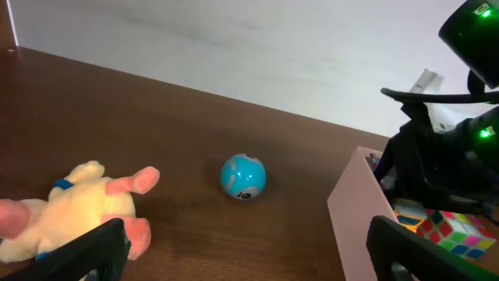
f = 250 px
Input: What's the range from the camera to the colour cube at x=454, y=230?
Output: ~300 millimetres
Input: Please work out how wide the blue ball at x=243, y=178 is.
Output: ~57 millimetres
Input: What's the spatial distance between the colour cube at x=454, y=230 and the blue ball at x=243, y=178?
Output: ~261 millimetres
